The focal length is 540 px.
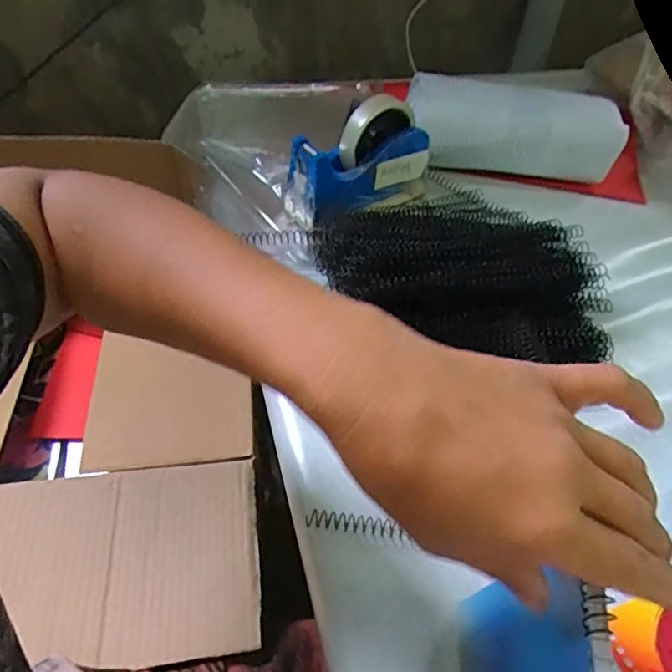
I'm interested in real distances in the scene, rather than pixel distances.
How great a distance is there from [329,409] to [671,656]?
9.57 inches

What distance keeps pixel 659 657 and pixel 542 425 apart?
0.190 meters

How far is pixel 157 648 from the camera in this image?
0.417 meters

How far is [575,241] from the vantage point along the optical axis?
19.26 inches

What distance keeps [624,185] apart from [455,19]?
1.426ft

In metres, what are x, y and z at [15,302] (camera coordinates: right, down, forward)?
(-0.131, -0.013, 0.219)

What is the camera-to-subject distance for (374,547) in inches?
13.90

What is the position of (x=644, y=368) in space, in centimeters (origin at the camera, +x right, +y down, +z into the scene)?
(27.6, 2.9, 48.1)

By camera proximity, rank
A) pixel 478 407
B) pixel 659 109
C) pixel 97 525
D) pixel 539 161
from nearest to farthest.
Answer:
1. pixel 478 407
2. pixel 97 525
3. pixel 539 161
4. pixel 659 109

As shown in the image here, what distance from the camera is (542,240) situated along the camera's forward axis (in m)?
0.482

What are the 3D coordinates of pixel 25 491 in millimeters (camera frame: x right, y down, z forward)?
(-289, 144, 499)

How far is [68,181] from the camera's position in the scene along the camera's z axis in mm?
252

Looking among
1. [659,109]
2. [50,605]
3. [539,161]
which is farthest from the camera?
[659,109]

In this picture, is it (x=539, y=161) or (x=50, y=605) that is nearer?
(x=50, y=605)

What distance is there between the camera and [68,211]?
24.6cm

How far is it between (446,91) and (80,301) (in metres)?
0.522

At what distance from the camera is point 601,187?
26.88 inches

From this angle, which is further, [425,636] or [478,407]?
[425,636]

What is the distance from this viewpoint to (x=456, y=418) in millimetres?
174

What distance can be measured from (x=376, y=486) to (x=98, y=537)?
38.9cm

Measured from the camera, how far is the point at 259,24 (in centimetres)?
87.6

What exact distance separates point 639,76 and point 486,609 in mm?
739

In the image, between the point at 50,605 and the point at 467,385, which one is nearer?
the point at 467,385
